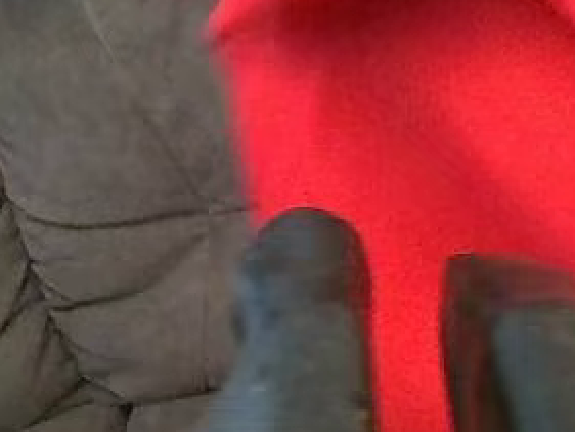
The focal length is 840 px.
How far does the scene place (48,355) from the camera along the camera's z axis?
2.148 feet

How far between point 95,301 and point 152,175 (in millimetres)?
116

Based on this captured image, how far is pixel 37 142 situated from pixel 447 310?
54.1 centimetres

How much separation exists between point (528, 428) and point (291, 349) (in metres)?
0.02

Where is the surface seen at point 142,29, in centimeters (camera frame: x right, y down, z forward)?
(-9.4, -12.1, 54.8)

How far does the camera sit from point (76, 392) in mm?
668

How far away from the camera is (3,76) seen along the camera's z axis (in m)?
0.58

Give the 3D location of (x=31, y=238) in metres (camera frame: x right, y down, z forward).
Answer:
(-0.187, 0.017, 0.621)

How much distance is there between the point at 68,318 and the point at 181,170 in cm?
15.8

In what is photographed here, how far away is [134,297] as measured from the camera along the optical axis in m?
0.62

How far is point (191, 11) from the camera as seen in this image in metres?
0.54

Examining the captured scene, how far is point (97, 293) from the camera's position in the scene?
623mm

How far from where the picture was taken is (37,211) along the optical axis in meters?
0.61

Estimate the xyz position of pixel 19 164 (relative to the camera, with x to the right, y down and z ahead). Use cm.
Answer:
(-18.9, -3.6, 60.0)

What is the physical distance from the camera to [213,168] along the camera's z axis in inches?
22.42

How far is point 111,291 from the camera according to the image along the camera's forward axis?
2.033ft
